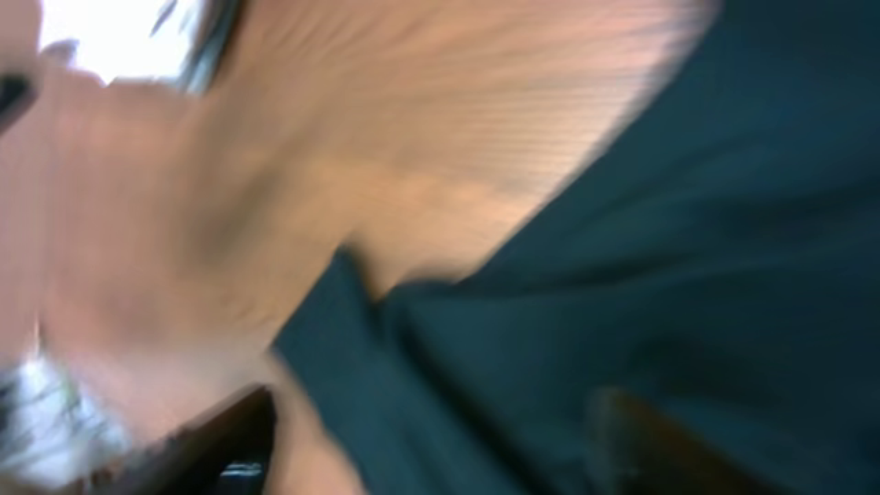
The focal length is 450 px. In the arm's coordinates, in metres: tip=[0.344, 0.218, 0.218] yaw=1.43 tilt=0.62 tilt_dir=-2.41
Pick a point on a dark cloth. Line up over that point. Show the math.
Dark cloth: at (679, 289)
Going straight down, the gripper lands at: (600, 286)
Gap right in the image ≈ 0.045 m
Gap up in the image ≈ 0.002 m
Image right, in the arm's axes = (cos(yaw), sin(yaw)) = (cos(1.43), sin(1.43)) = (0.140, 0.990)
Image up, in the arm's axes = (-sin(yaw), cos(yaw)) = (-0.990, 0.140)
Move = gap right · image right + gap up · image up = 0.045 · (0.140, 0.990) + 0.002 · (-0.990, 0.140) = (0.004, 0.045) m
New position = tip + move = (0.344, 0.218) + (0.004, 0.045) = (0.348, 0.263) m
Length of the move = √(0.004² + 0.045²) = 0.045 m
Already lined up (within 0.02 m)? 0.045 ≥ 0.02, so no
